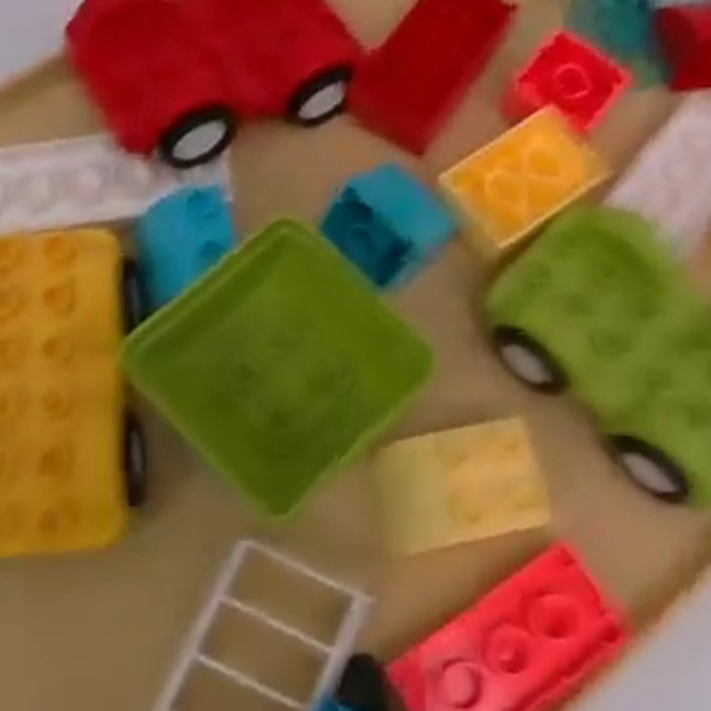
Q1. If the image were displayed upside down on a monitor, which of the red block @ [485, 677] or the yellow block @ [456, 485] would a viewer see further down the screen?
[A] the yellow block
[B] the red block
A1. [A]

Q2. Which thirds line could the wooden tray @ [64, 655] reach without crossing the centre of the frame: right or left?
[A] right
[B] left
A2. [B]

